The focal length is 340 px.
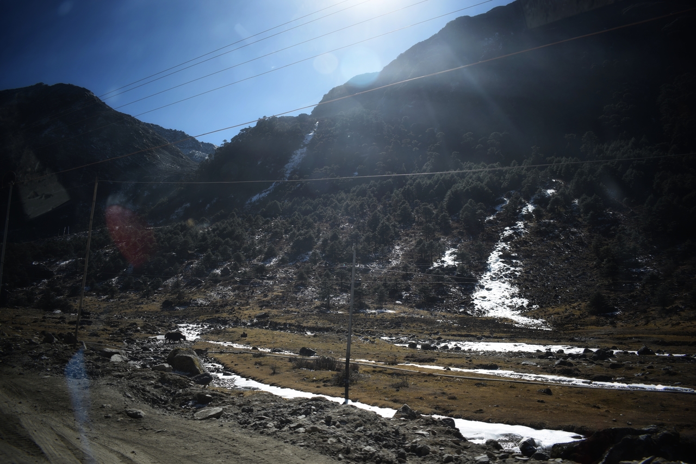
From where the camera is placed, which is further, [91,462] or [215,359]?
[215,359]

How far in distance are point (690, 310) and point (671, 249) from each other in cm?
1875

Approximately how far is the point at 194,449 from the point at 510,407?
17.8 meters

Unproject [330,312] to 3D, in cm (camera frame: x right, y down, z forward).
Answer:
(-349, 1590, 6756)

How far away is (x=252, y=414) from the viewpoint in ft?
39.7

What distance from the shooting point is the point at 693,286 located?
5444cm

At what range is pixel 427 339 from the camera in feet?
162

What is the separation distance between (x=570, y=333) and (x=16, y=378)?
2337 inches

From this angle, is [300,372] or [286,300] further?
[286,300]

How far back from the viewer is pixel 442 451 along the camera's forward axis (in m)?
10.1

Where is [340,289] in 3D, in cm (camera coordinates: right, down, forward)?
(-179, 1309, 7769)

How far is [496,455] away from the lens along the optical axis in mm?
10344

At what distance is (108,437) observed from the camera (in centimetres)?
950

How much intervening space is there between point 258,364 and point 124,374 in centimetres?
1691

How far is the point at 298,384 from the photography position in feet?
81.0

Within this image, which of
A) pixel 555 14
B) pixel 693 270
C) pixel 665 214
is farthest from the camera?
pixel 665 214

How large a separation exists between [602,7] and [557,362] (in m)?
30.3

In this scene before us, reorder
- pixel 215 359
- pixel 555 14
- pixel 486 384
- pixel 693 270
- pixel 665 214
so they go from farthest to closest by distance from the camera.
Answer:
1. pixel 665 214
2. pixel 693 270
3. pixel 215 359
4. pixel 486 384
5. pixel 555 14

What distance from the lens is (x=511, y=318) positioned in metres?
60.3

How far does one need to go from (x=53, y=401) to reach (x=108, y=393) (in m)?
1.66

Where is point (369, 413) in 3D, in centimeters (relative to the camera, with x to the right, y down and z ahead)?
(77, 653, 1234)

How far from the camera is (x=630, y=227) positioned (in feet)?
245

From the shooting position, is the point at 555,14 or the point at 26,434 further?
the point at 555,14
